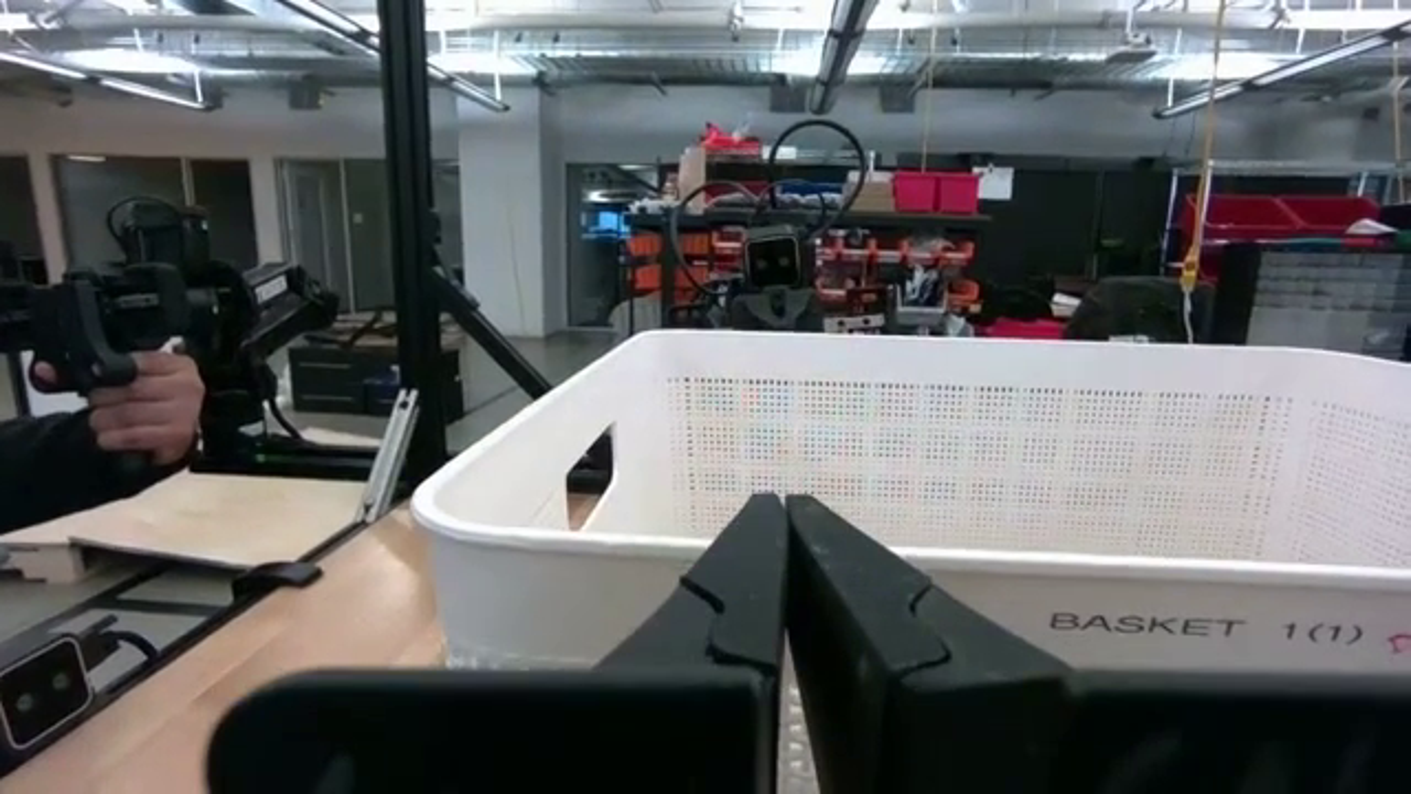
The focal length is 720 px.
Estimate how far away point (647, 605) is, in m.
0.124
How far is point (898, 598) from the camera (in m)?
0.069
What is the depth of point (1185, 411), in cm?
37.0
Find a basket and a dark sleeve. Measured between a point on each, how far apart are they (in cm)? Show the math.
Basket: pixel (1143, 495), depth ≈ 37.3 cm
Dark sleeve: pixel (60, 477), depth ≈ 54.1 cm
Difference across the image ≈ 72.4 cm
Depth difference = 54.1 − 37.3 = 16.8 cm
Total distance = √(difference across the image² + depth difference²) = √(72.4² + 16.8²) = 74.3 cm
